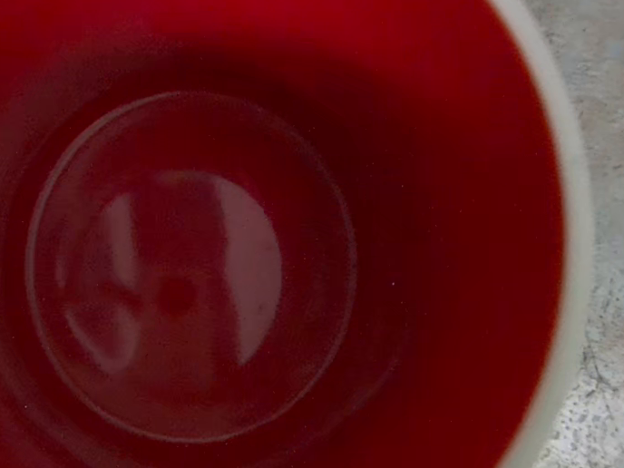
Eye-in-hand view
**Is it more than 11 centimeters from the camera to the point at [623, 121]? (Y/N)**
Y

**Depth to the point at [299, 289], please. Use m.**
0.136 meters

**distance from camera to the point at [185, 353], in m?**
0.130 meters

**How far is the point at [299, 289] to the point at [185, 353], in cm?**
2.8 centimeters

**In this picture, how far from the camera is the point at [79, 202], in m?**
0.127 meters

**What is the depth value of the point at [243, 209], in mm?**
137 millimeters

